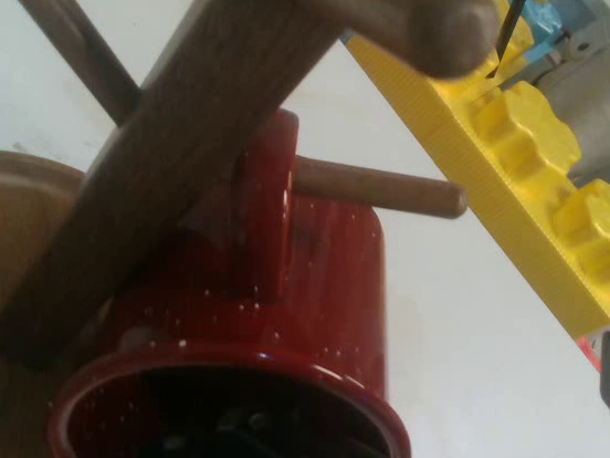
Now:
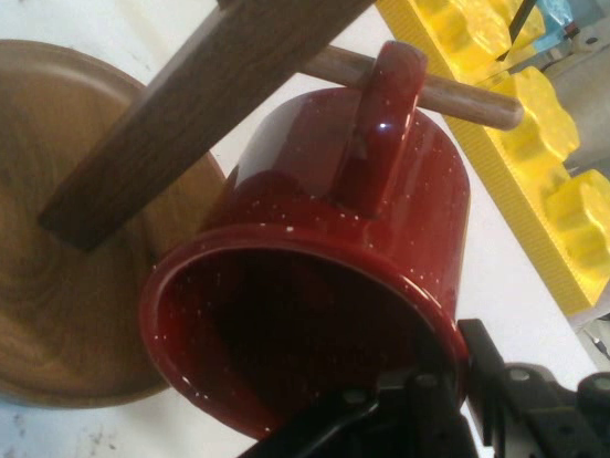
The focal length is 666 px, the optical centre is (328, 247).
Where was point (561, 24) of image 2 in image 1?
[551, 32]
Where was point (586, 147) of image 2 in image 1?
[589, 156]
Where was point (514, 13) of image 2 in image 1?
[499, 29]
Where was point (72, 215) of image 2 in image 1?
[13, 338]
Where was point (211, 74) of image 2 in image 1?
[118, 197]
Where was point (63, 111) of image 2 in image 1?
[5, 220]
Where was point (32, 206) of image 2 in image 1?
out of view
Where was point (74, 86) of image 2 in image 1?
[16, 192]
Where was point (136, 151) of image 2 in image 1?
[60, 274]
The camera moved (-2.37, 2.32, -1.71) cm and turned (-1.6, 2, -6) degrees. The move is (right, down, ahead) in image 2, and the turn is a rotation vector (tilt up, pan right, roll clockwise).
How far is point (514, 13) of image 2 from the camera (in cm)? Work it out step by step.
Same point in image 1: (499, 29)
Lens distortion: small
Corrected for the turn = (499, 29) rotated by (1.6, -2, 6) degrees = (499, 28)
Parallax in x = 499 − 514 = -15 px
Pixels from centre = 499 − 328 = 171 px
Depth = (focal length × move right − pixels from centre × move ahead) / parallax = (666 × (-2.37) − 171 × (-1.71)) / (-15) = (-1578.42 − (-292.41)) / (-15) = -1286.01 / (-15) = 85.7 cm
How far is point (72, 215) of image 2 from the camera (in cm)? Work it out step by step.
Same point in image 1: (13, 338)
Lens distortion: small
Corrected for the turn = (13, 338) rotated by (1.6, -2, 6) degrees = (-22, 285)
Parallax in x = -22 − 72 = -94 px
Pixels from centre = -22 − 328 = -350 px
Depth = (focal length × move right − pixels from centre × move ahead) / parallax = (666 × (-2.37) − (-350) × (-1.71)) / (-94) = (-1578.42 − 598.5) / (-94) = -2176.92 / (-94) = 23.2 cm
